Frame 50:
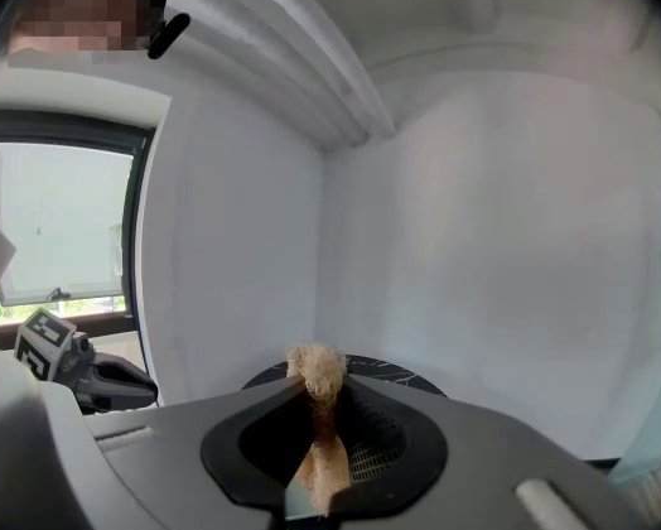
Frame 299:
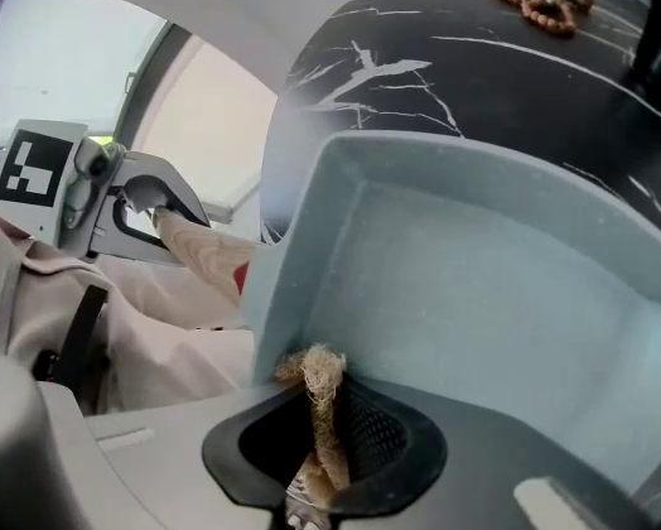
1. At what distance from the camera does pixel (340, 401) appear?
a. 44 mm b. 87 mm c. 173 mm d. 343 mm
b
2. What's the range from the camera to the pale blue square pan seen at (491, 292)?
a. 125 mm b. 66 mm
b
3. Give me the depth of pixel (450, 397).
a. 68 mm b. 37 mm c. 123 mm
a
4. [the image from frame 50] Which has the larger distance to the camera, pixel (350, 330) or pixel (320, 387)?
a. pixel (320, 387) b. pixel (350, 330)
b
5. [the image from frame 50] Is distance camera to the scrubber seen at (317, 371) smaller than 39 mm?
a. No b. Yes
a
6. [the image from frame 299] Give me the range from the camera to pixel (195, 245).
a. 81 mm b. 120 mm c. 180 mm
b
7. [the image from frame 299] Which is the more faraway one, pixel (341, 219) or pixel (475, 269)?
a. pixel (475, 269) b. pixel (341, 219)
b
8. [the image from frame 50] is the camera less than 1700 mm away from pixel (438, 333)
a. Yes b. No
a
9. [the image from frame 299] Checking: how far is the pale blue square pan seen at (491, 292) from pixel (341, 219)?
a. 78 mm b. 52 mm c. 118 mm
a
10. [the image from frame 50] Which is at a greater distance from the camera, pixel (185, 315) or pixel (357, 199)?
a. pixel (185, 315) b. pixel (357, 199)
b
